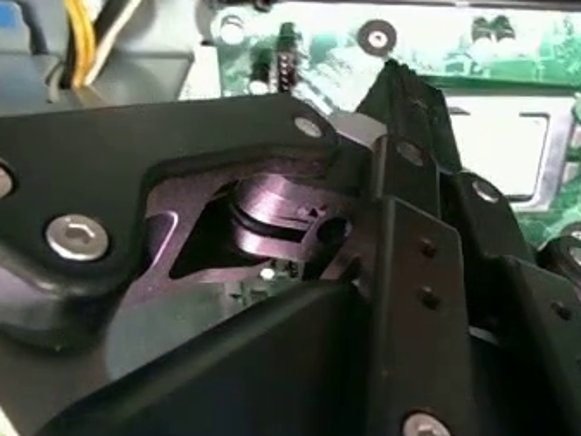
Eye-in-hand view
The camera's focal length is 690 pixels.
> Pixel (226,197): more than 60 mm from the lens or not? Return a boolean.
true
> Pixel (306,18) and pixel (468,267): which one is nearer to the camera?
pixel (468,267)
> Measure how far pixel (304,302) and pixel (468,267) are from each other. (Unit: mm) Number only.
35
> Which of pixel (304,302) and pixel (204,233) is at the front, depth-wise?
pixel (304,302)
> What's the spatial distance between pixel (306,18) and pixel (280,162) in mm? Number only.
105
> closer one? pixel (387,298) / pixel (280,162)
pixel (387,298)
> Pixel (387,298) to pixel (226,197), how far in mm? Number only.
43
